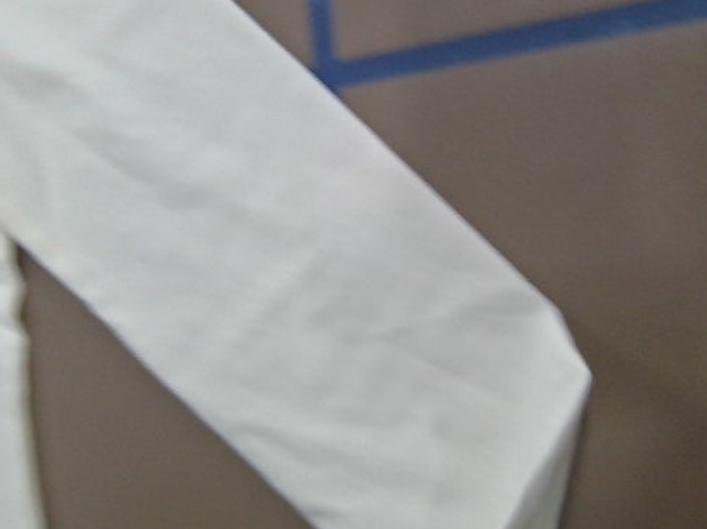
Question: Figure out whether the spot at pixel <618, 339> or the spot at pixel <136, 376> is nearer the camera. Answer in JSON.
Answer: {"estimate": "spot at pixel <618, 339>"}

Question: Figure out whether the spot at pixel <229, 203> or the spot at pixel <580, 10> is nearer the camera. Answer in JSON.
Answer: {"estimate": "spot at pixel <580, 10>"}

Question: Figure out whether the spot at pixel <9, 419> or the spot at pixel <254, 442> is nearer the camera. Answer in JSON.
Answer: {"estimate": "spot at pixel <254, 442>"}

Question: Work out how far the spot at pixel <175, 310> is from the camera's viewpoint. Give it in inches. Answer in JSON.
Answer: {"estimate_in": 10.7}

